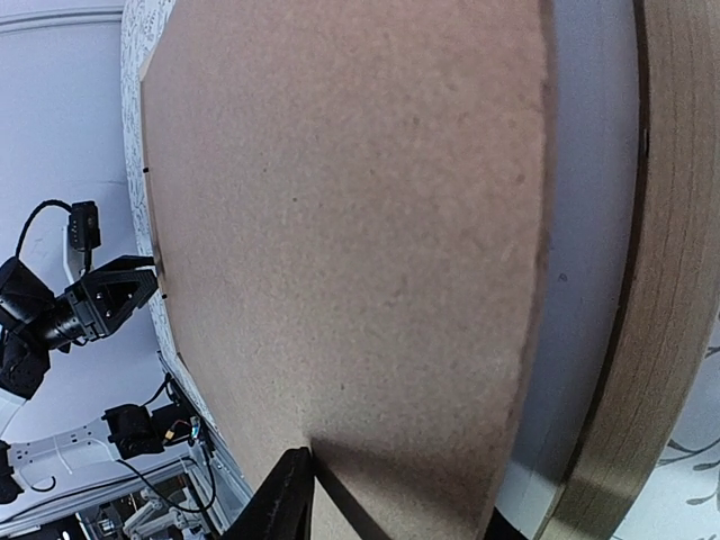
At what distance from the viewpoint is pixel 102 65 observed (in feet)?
1.89

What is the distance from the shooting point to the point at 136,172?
0.52 meters

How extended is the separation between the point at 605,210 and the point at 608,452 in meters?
0.06

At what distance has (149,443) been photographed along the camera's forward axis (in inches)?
20.08

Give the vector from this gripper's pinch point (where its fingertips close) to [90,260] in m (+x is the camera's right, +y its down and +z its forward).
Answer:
(-0.307, -0.061, 0.264)

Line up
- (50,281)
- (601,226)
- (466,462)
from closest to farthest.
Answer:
(466,462) < (601,226) < (50,281)

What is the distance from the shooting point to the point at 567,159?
7.7cm

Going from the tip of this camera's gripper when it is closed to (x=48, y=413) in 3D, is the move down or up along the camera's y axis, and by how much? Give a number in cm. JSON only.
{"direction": "down", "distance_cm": 25.6}

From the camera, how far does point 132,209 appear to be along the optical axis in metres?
0.62

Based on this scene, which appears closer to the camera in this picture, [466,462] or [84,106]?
[466,462]

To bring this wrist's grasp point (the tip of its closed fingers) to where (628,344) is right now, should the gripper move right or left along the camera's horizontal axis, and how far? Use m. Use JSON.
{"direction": "right", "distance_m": 0.056}

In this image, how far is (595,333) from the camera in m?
0.08

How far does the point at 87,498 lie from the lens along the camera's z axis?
2.044ft

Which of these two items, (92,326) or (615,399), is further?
(92,326)

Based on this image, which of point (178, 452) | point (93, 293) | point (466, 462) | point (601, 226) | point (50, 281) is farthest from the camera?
point (178, 452)

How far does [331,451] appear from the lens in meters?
0.09

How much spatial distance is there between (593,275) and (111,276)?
1.301ft

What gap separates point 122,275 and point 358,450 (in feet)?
1.15

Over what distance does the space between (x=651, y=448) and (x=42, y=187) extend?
0.85m

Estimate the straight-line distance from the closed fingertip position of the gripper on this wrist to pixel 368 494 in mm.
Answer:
13

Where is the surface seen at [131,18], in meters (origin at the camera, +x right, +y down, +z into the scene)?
(-0.371, -0.400, 0.446)

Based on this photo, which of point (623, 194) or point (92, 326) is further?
point (92, 326)

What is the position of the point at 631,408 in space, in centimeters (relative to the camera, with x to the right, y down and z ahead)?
(6.1, 3.2, 6.8)

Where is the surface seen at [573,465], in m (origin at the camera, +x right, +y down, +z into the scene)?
(0.057, 0.053, 0.084)

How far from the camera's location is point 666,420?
0.06 m

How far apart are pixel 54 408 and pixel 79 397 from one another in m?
0.07
